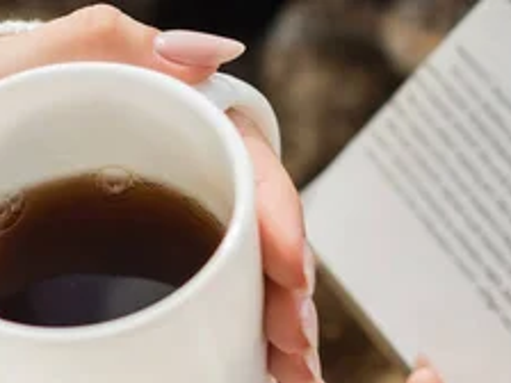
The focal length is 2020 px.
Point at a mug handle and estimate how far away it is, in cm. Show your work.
Position in the image: (245, 103)
Endpoints: (211, 78), (279, 133)
Span in the image = sqrt((279 - 211)^2 + (133 - 78)^2) = 87 px
Real span ≈ 2.3 cm
Depth = focal length * real span / span in the image = 2020 * 2.3 / 87 = 53.4 cm
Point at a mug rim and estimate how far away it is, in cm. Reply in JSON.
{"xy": [74, 331], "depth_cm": 42.5}
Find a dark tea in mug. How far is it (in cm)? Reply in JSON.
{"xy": [83, 249], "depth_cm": 49.1}
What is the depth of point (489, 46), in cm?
70.5
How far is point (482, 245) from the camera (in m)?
0.688
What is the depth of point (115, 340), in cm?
42.5
